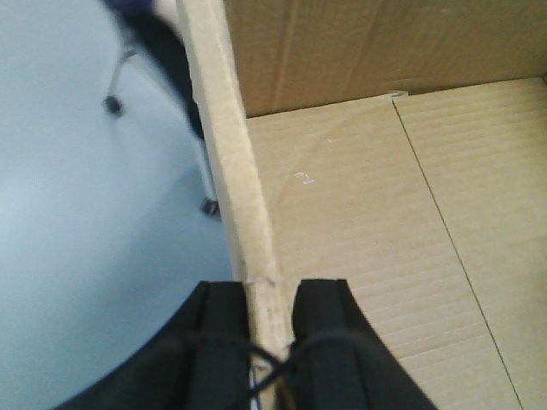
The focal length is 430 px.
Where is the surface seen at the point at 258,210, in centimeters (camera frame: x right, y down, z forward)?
(-0.4, 0.1, 11.0)

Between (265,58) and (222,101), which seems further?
(265,58)

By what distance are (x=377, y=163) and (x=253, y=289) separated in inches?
9.53

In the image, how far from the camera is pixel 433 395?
0.913 feet

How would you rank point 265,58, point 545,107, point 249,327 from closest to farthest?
point 249,327 → point 265,58 → point 545,107

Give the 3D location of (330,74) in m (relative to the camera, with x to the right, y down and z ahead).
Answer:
(0.041, -0.093, 0.304)

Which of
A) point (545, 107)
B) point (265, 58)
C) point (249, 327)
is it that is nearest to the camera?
point (249, 327)

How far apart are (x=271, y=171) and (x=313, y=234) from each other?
0.187ft

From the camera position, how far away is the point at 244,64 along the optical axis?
275mm

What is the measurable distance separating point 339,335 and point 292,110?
26.8 cm

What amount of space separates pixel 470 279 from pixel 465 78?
16.2 centimetres

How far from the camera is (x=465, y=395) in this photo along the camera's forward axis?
0.280 meters

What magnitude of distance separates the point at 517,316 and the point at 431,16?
20.8 cm

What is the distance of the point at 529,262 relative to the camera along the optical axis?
0.313m

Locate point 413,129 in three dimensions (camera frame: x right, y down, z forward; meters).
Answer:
(0.111, -0.060, 0.342)

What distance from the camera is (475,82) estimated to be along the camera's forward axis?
1.174ft

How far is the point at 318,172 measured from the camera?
1.057 feet

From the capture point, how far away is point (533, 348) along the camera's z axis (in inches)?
11.56

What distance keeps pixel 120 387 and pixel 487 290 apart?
292mm

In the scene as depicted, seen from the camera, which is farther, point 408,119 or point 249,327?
point 408,119

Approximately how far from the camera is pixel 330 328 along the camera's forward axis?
92 mm

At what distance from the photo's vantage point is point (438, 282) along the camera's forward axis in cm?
30.4

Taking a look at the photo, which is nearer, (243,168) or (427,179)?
(243,168)
